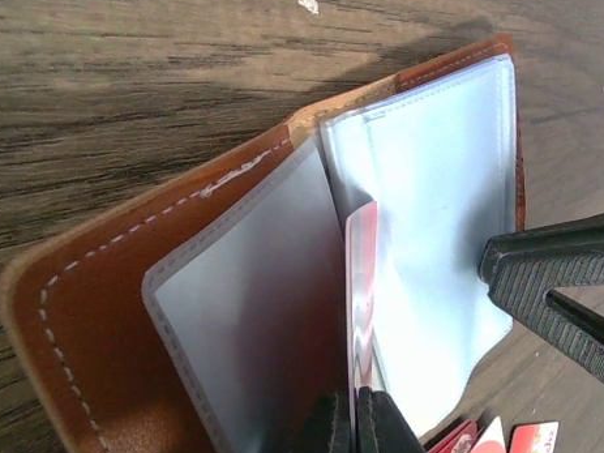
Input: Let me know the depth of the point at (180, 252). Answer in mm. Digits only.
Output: 94
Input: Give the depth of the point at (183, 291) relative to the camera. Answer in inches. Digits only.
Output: 3.8
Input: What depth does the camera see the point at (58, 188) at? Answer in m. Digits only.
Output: 0.085
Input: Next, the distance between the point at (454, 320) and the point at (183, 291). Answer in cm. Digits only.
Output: 8.9
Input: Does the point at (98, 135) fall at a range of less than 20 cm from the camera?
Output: Yep
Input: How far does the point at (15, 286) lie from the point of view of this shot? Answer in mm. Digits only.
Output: 81
